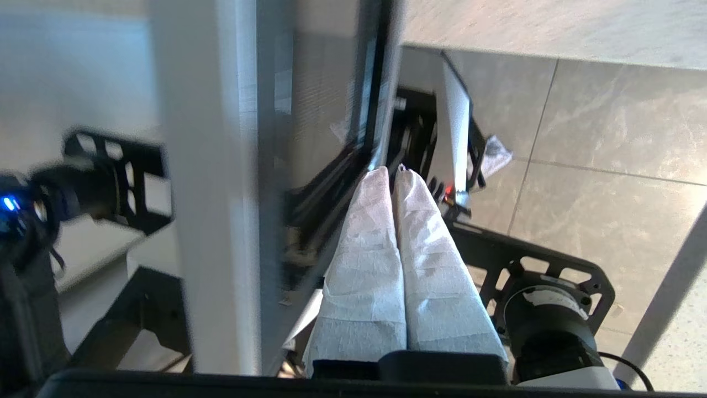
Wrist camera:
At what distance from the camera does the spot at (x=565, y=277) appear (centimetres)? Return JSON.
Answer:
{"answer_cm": 49.4}
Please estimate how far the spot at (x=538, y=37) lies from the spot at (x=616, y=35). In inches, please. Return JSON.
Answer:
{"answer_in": 2.4}
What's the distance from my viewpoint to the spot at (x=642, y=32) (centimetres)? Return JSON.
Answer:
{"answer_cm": 28.8}
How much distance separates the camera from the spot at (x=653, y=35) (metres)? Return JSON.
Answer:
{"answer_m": 0.288}
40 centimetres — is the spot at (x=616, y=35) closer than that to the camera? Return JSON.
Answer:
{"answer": true}
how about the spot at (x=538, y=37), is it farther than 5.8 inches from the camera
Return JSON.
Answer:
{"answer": true}
